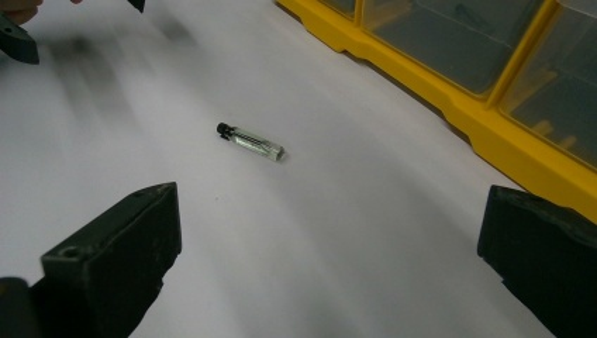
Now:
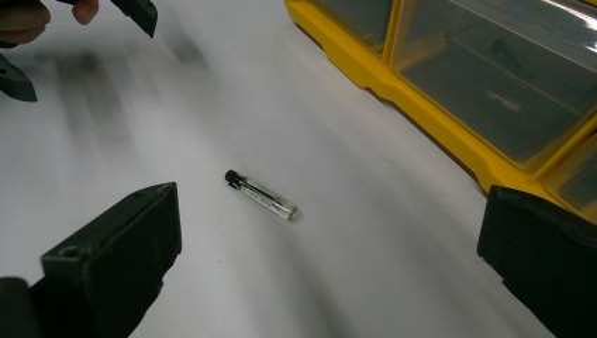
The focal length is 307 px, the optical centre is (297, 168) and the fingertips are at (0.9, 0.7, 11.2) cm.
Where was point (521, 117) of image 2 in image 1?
[479, 60]
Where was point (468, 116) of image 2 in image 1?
[431, 60]
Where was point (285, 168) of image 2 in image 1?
[271, 119]
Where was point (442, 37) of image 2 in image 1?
[407, 1]
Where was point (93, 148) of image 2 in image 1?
[93, 116]
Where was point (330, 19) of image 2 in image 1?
out of view
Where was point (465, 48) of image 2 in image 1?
[429, 10]
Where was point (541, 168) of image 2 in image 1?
[492, 93]
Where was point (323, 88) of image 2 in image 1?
[303, 54]
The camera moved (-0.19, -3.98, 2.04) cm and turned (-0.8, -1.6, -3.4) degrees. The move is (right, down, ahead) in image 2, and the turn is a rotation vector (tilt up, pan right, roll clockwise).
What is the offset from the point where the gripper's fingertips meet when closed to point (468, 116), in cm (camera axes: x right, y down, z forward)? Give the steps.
In image 1: (431, 60)
Lens distortion: small
With the camera's turn undone = (431, 60) rotated by (0.8, 1.6, 3.4) degrees = (448, 62)
Disparity in y = 62 - 116 = -54 px
Pixels from centre = 62 - 168 = -106 px
Depth = (focal length × move down - pixels from centre × move ahead) / disparity = (307 × (-3.98) - (-106) × 2.04) / (-54) = (-1221.86 - (-216.24)) / (-54) = -1005.62 / (-54) = 18.6 cm
Right of the camera = (x - centre x) × depth / focal length = (468 - 297) × 18.6 / 307 = 10.4 cm
Down from the camera = (y - centre y) × depth / focal length = (116 - 168) × 18.6 / 307 = -3.2 cm
From the fingertips = (right, down, depth) - fingertips = (10.4, -3.2, 18.6) - (0.9, 0.7, 11.2) = (9.5, -3.9, 7.4) cm
Between the fingers? no
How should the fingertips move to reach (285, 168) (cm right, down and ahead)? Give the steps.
In image 1: (271, 119)
Lens distortion: small
With the camera's turn undone = (271, 119) rotated by (0.8, 1.6, 3.4) degrees = (283, 113)
Disparity in y = 113 - 168 = -55 px
Pixels from centre = 113 - 168 = -55 px
Depth = (focal length × move down - pixels from centre × move ahead) / disparity = (307 × (-3.98) - (-55) × 2.04) / (-55) = (-1221.86 - (-112.2)) / (-55) = -1109.66 / (-55) = 20.2 cm
Right of the camera = (x - centre x) × depth / focal length = (285 - 297) × 20.2 / 307 = -0.8 cm
Down from the camera = (y - centre y) × depth / focal length = (168 - 168) × 20.2 / 307 = 0.0 cm
From the fingertips = (right, down, depth) - fingertips = (-0.8, 0.0, 20.2) - (0.9, 0.7, 11.2) = (-1.7, -0.7, 9.0) cm
Between the fingers? no
